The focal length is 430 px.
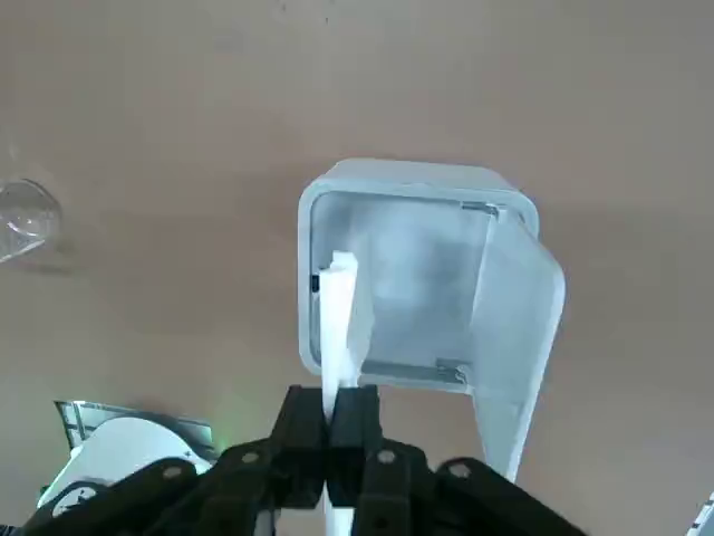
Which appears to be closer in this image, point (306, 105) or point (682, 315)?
point (306, 105)

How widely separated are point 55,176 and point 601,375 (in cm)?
57.4

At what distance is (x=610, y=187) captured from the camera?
0.36 meters

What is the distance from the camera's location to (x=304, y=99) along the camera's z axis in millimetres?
359

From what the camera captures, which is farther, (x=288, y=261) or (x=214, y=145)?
(x=288, y=261)

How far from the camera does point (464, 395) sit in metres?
0.46

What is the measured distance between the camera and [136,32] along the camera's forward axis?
1.157ft

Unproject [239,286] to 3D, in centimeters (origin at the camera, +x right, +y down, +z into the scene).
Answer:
(-12.3, 1.4, 43.8)

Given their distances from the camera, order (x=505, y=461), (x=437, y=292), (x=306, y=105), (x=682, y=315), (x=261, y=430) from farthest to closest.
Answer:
(x=261, y=430)
(x=682, y=315)
(x=306, y=105)
(x=437, y=292)
(x=505, y=461)

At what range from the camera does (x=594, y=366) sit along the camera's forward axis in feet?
1.41

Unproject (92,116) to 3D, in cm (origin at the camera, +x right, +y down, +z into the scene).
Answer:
(-24.2, -14.0, 38.5)

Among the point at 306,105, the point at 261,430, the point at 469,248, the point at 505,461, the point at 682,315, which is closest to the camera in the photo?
the point at 505,461

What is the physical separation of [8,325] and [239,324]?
0.28 meters

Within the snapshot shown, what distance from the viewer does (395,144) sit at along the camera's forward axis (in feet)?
1.20

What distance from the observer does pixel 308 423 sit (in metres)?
0.12

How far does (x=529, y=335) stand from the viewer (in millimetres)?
195

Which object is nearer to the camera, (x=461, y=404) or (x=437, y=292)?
(x=437, y=292)

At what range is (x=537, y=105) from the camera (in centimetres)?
34.1

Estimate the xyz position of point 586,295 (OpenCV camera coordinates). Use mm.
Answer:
(211, 21, 401)

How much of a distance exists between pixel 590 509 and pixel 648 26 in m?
0.51

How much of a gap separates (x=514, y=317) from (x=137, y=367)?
17.55 inches

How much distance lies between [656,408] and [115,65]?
610mm

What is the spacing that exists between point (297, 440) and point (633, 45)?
36.8 centimetres
